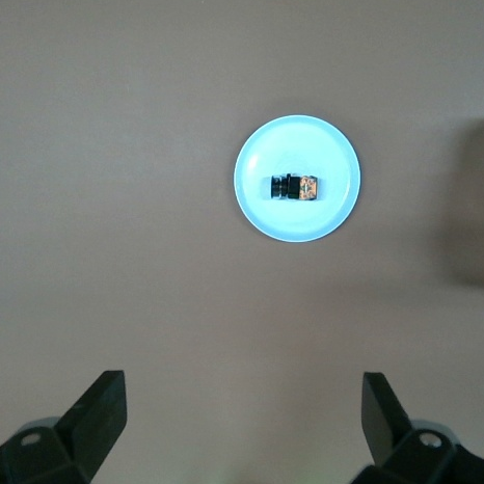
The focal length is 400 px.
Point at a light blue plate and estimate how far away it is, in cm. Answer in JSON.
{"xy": [299, 144], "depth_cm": 59.7}
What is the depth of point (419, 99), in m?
0.59
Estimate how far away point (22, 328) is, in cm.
66.9
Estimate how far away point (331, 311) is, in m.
0.64
